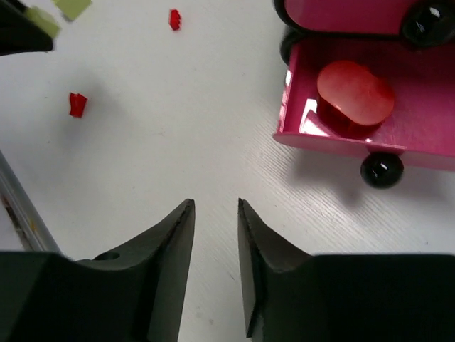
I need the lowest drawer @ [295, 107] lined up with the gripper without moving the gripper. Should I move it left or right, as it appears in the image?
Left.
If we drive the gripper forward 10 inches, do the fingertips go past the point where they'd be even with the red lego @ [354, 92]?
Yes.
If only the gripper can move, must it move right to line up with the red lego @ [354, 92]?
Yes.
